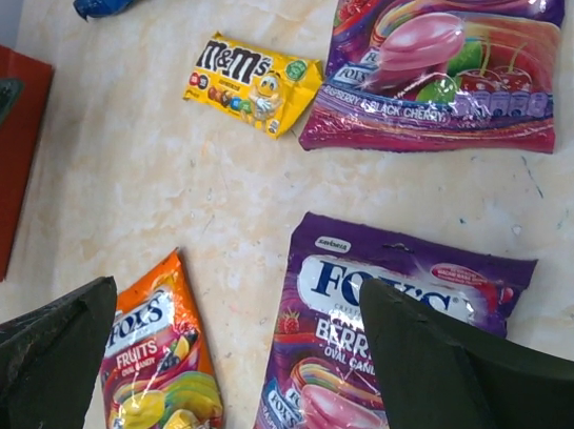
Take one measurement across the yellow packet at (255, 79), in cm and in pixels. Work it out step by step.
Actual size ≈ 5.4 cm
Opposite edges: (239, 118), (268, 50)
Apparent size = √((268 − 239)² + (118 − 50)²) = 74 px
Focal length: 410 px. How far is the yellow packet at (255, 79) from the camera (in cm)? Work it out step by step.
Depth = focal length × actual size / apparent size = 410 × 5.4 / 74 = 29.9 cm
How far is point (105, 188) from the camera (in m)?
0.452
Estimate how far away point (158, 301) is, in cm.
34.8
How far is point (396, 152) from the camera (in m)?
0.251
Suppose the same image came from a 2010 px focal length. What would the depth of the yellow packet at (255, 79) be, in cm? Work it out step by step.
Depth = focal length × actual size / apparent size = 2010 × 5.4 / 74 = 146.7 cm
